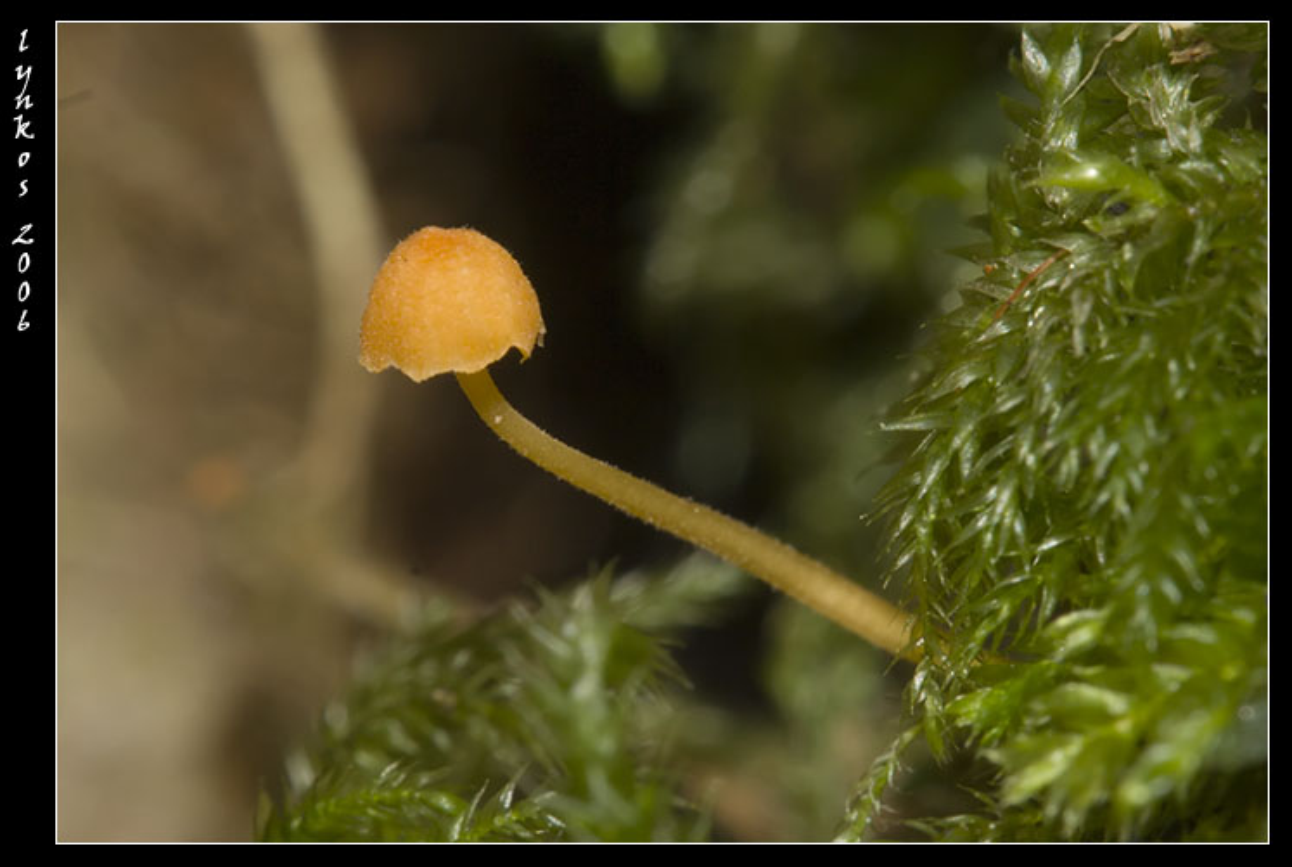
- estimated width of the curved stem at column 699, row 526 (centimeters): 0.2
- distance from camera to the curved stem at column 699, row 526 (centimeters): 9.3
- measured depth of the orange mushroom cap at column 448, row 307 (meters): 0.086
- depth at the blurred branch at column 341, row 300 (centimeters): 13.5
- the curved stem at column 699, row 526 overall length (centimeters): 2.8
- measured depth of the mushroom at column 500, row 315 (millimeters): 87
